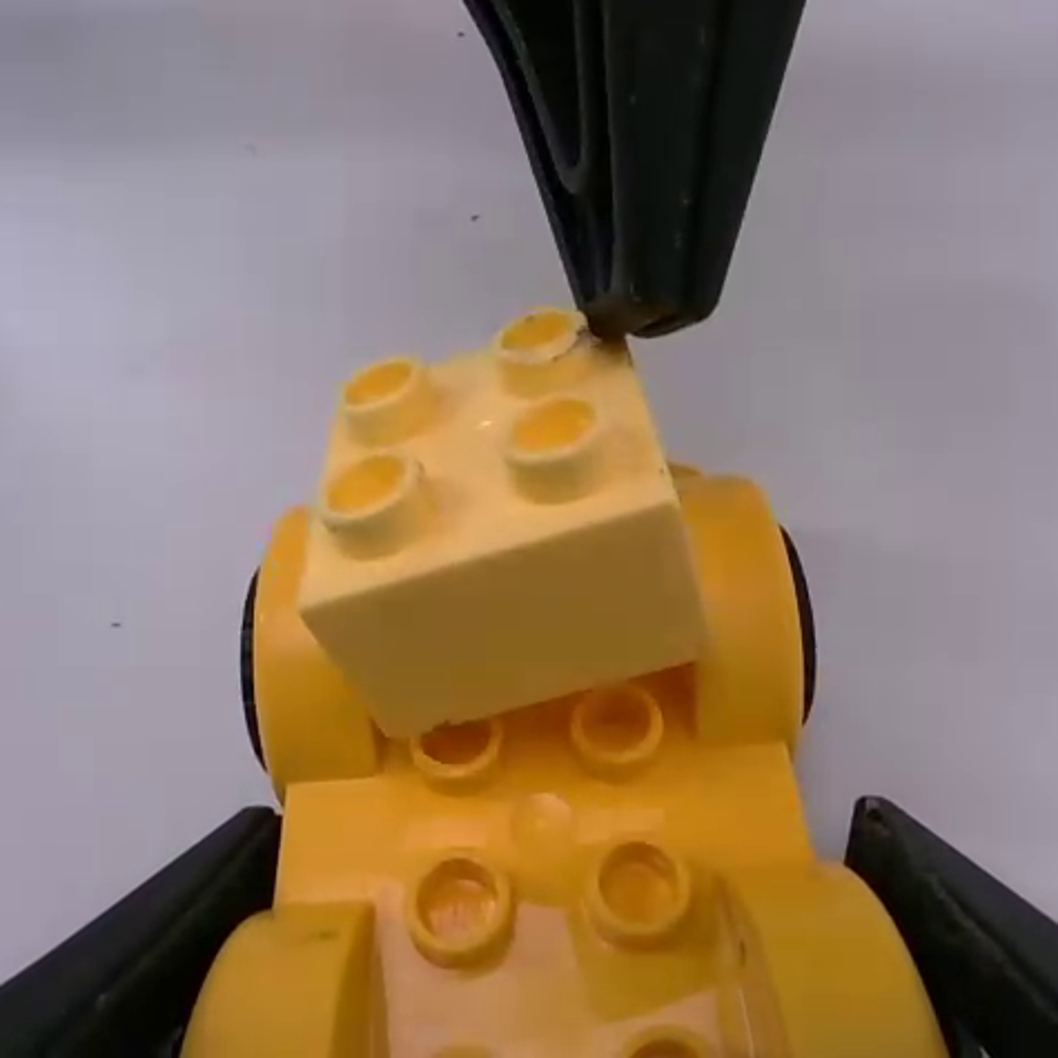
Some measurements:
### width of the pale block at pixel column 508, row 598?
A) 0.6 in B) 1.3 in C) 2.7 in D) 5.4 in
B

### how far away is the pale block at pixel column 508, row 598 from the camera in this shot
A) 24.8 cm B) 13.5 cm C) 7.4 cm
C

